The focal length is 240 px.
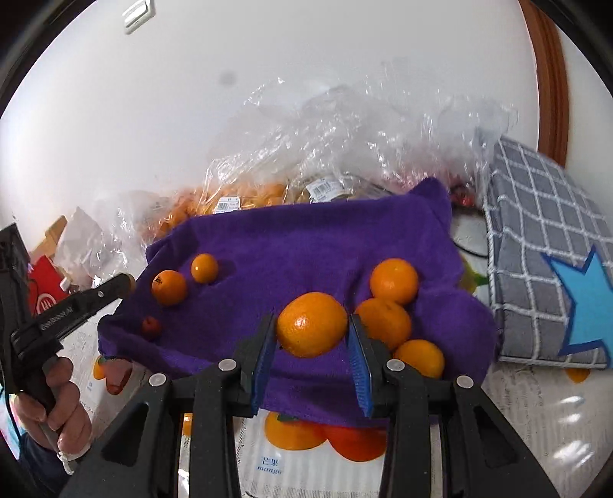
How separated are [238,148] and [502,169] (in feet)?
1.297

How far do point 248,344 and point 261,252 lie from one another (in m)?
0.196

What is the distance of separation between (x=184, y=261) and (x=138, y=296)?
88mm

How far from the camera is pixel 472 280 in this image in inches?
7.41

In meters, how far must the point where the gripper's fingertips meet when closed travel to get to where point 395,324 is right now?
0.053

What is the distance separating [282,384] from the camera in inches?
4.75

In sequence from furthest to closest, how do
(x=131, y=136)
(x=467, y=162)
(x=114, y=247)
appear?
(x=131, y=136) > (x=114, y=247) > (x=467, y=162)

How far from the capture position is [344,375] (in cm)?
14.7

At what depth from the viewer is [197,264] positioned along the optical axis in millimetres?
239

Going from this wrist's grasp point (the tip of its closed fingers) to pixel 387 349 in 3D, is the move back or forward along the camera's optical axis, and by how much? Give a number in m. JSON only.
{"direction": "back", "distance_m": 0.042}

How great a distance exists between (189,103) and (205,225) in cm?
26.4

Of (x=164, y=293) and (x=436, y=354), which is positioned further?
(x=164, y=293)

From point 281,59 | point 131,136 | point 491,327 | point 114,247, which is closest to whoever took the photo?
point 491,327

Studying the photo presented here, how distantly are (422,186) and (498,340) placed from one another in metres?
0.188

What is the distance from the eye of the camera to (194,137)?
0.381 meters

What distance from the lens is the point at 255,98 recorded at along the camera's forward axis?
0.250 m

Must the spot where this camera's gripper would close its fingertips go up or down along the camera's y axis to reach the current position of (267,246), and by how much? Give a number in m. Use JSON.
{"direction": "up", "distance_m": 0.053}

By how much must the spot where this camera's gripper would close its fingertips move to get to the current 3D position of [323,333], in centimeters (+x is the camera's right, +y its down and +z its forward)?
(0.4, -0.4, -2.7)

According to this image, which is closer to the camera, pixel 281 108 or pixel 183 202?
pixel 281 108

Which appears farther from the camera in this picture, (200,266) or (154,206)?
(154,206)

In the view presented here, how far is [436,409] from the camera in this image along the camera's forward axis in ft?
0.201

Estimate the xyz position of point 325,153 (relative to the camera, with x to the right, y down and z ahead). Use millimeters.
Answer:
(20, -151, 311)

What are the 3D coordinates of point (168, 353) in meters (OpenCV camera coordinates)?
(-0.111, 0.072, 0.148)

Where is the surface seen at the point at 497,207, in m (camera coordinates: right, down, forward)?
(0.196, -0.055, 0.186)

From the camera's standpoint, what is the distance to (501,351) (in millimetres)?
115

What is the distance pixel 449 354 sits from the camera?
12.0 centimetres
